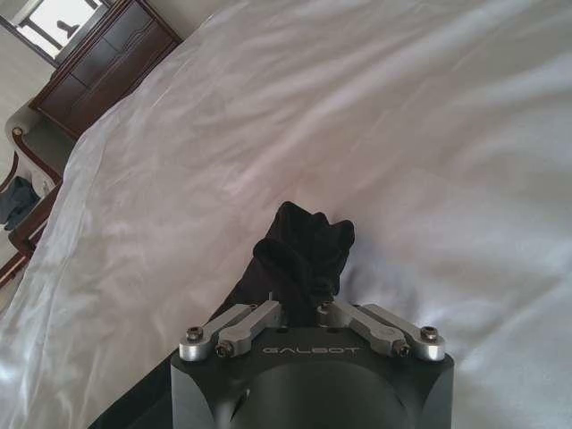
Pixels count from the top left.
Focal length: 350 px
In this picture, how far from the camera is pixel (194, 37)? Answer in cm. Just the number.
127.1
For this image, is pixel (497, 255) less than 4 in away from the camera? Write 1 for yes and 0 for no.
0
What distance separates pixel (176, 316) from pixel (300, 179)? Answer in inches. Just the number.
7.5
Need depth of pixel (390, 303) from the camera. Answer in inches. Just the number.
8.5
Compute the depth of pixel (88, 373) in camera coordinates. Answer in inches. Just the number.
15.4
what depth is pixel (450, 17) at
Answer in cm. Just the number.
34.2
